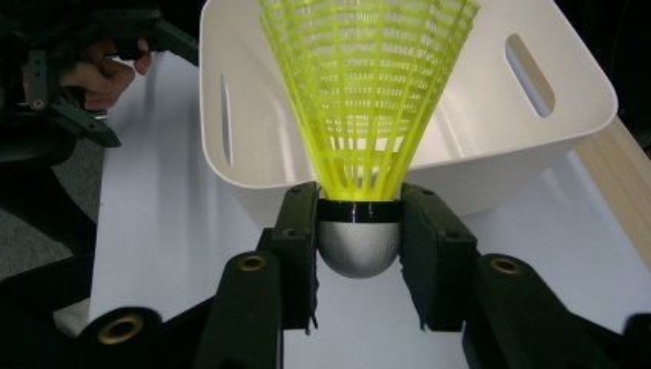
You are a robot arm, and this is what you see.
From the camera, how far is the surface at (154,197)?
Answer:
13.5 inches.
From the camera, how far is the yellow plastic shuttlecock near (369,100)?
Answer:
3.3 inches.
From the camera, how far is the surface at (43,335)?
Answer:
12.8 inches.
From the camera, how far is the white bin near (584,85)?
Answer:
9.1 inches.
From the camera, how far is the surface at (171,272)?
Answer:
12.2 inches.
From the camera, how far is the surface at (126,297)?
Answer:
11.8 inches.
